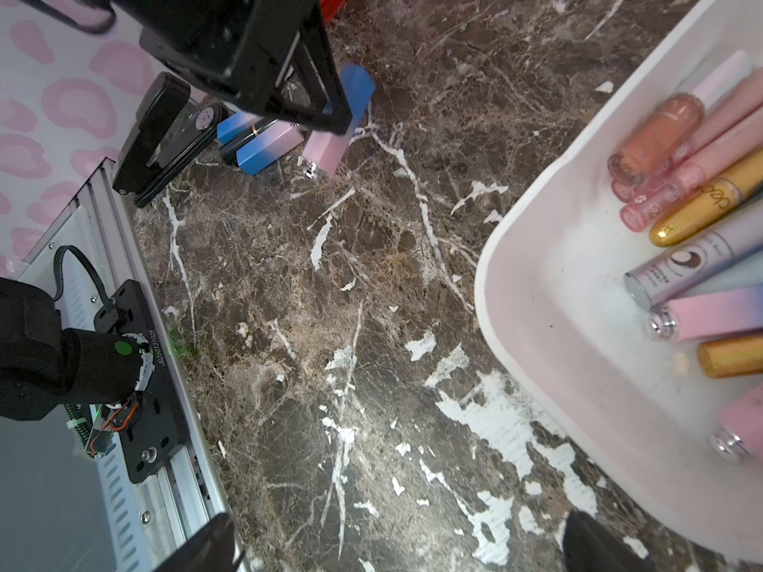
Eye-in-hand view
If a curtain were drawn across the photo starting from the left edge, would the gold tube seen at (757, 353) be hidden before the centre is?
No
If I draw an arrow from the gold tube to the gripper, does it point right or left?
Left
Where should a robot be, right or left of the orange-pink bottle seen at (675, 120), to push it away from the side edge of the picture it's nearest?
Right
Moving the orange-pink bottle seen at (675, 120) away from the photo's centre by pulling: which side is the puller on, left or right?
Right
